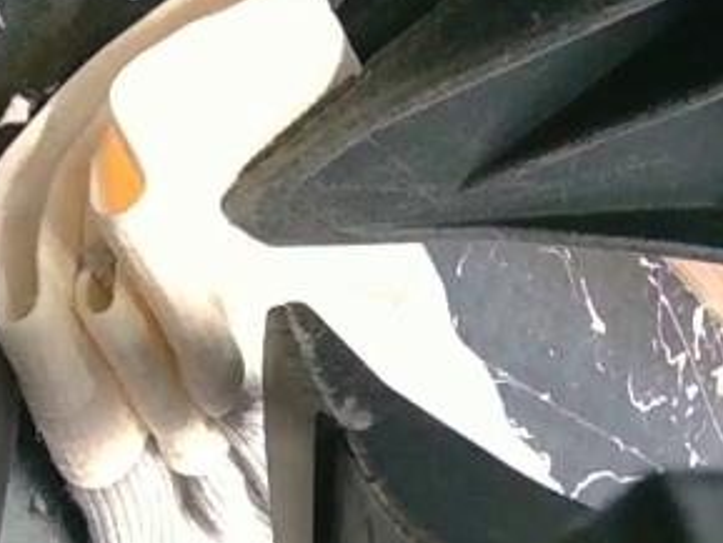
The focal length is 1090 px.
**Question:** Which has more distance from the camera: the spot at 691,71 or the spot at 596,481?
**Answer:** The spot at 596,481

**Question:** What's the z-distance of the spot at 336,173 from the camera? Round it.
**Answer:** Approximately 6 inches

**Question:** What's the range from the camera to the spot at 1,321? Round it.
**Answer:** Approximately 5 inches

